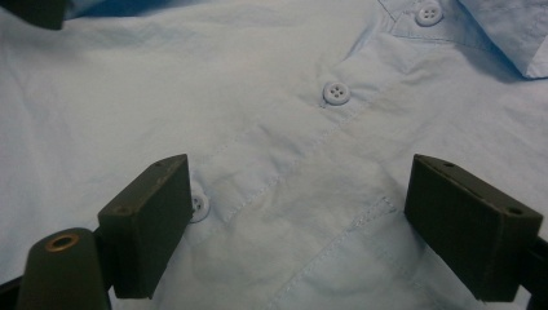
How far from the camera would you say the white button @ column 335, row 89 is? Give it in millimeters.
Roughly 130 millimeters
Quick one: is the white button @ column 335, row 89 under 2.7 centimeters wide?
Yes
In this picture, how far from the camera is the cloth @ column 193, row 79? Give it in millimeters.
Roughly 142 millimeters
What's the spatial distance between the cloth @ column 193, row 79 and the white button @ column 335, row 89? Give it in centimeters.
Roughly 7.1 centimeters
